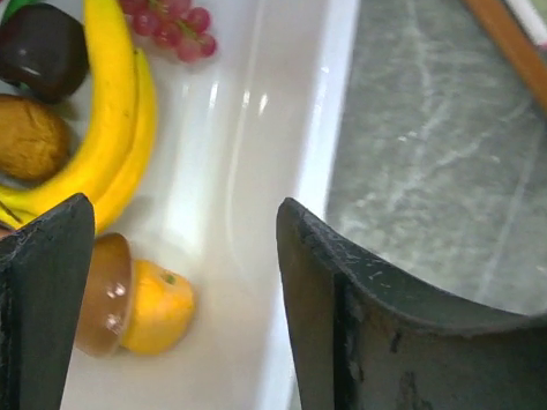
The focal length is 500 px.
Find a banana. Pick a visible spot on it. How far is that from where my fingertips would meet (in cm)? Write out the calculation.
Where the fingertips would meet: pixel (183, 203), depth ≈ 14.9 cm
Banana: pixel (112, 202), depth ≈ 30.8 cm
Forward = object depth - fingertip depth = 30.8 - 14.9 = 15.9 cm
Right of the fingertips ≈ -5.0 cm
Down from the fingertips ≈ 1.8 cm
Total distance = √(forward² + right² + down²) = √(15.9² + (-5.0)² + 1.8²) = 16.8 cm
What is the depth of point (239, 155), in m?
0.349
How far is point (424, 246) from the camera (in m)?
0.418
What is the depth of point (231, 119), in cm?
36.6
